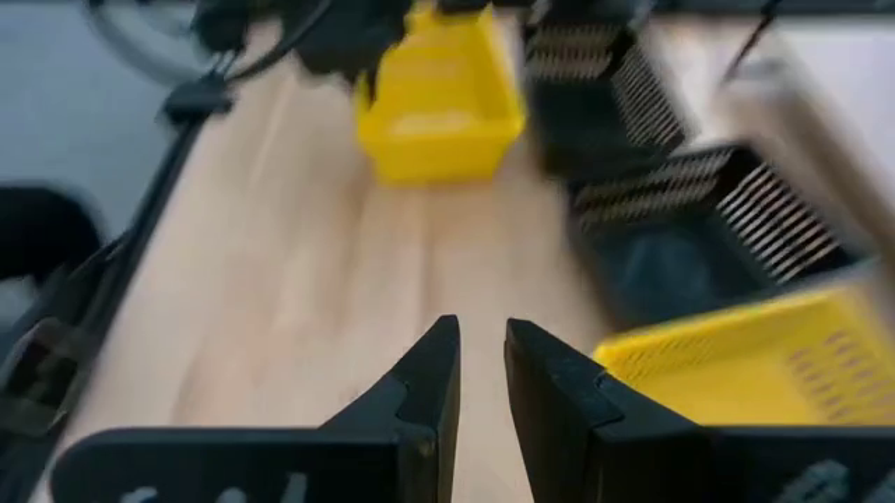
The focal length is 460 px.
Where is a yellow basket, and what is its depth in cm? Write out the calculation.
Position in the image: (430, 130)
Endpoints: (355, 97), (517, 89)
Size in the image = √((517 − 355)² + (97 − 89)²) = 162 px
Real size ≈ 12.1 cm
Depth = focal length × real size / size in the image = 460 × 12.1 / 162 = 34.4 cm
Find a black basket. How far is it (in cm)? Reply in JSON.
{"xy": [697, 231], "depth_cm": 34.0}
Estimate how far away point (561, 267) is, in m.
0.321
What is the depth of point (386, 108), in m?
0.413
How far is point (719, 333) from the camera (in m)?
0.245
